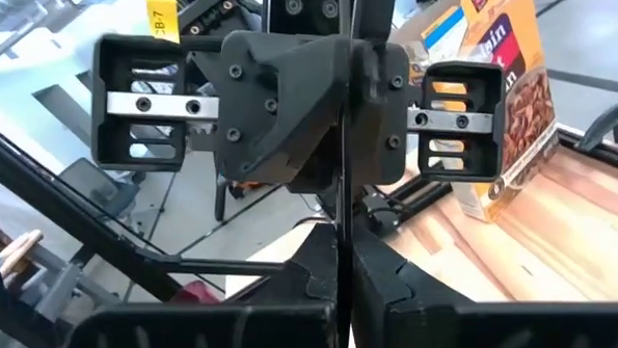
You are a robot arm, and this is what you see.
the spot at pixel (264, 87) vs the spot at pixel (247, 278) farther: spot at pixel (247, 278)
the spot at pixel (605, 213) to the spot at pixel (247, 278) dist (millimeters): 653
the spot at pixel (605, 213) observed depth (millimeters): 456
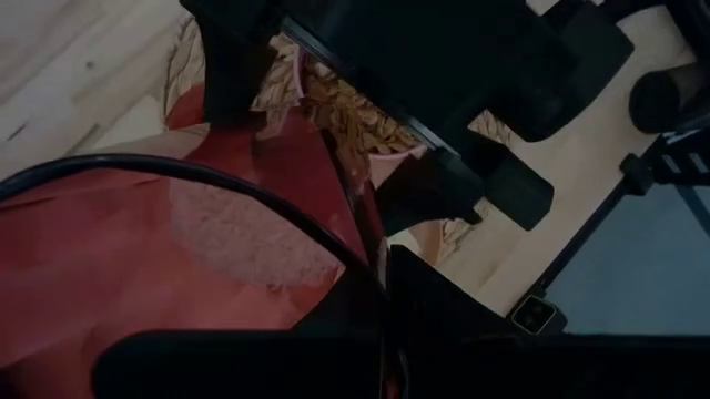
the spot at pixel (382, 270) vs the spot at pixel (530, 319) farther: spot at pixel (530, 319)
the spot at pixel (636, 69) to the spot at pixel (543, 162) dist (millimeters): 188
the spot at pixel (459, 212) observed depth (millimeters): 154
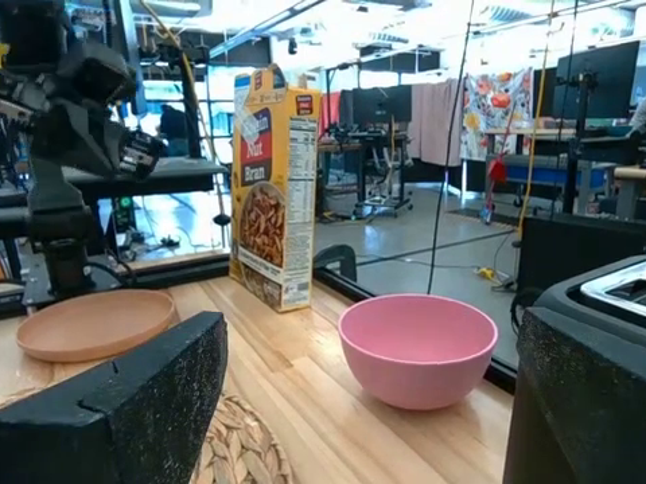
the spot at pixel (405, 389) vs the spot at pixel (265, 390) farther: spot at pixel (265, 390)
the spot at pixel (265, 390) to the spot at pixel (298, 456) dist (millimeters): 102
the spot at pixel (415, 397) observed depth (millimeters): 374
